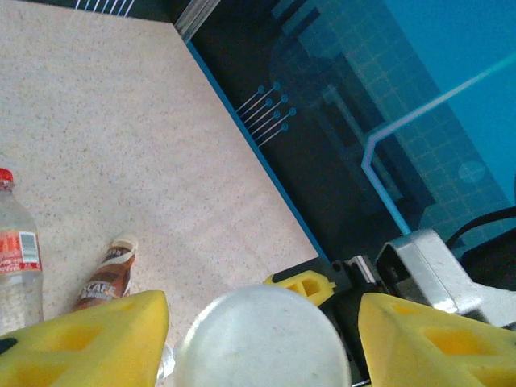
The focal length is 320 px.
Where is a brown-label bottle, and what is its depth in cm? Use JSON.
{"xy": [106, 278], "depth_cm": 37.5}
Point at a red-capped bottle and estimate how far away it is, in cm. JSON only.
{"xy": [16, 258], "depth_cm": 31.2}
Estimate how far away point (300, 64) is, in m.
0.708
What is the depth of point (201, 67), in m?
0.813
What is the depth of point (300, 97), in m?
0.733
